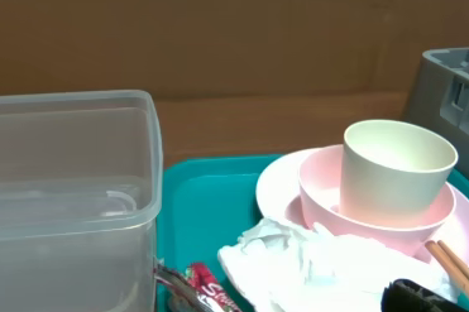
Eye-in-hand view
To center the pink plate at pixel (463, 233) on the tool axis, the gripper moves 22.5 centimeters to the right and 13.6 centimeters down.
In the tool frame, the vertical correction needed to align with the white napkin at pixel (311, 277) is 11.4 centimeters down.
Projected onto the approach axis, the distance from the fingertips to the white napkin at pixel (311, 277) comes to 12.8 centimeters.
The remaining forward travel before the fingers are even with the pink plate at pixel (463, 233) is 20.0 centimeters.
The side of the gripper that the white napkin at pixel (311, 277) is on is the right.
